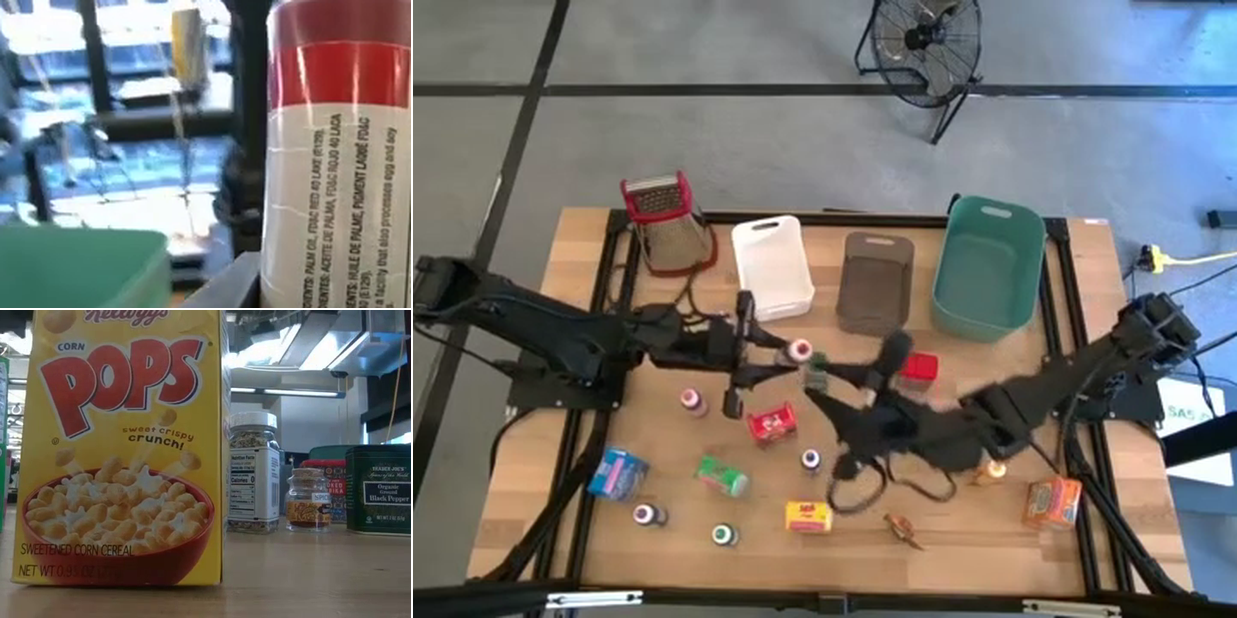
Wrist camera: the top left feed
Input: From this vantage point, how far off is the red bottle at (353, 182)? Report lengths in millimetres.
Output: 75 mm.
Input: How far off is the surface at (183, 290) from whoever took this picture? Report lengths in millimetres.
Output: 652 mm.
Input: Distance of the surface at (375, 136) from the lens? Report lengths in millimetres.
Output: 75 mm.
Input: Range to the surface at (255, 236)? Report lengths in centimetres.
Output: 62.3 cm.
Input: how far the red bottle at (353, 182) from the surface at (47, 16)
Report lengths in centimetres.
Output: 345.2 cm.
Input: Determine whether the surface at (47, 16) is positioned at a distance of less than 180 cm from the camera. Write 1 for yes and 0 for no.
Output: 0
